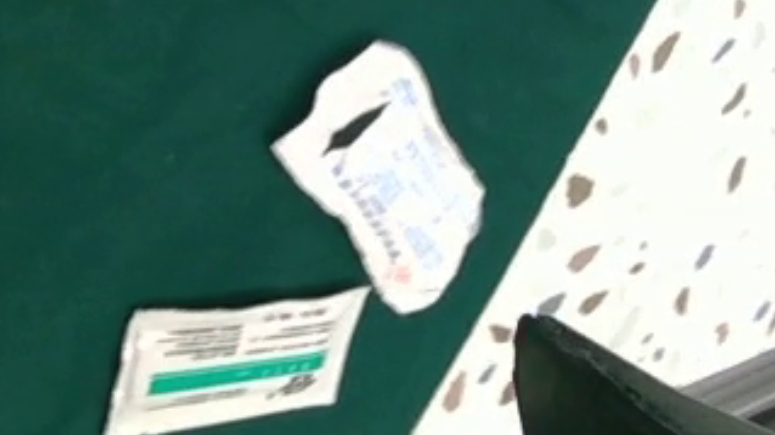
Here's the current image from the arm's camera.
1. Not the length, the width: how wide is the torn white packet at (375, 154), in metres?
around 0.045 m
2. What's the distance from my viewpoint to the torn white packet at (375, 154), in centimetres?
around 30.0 cm
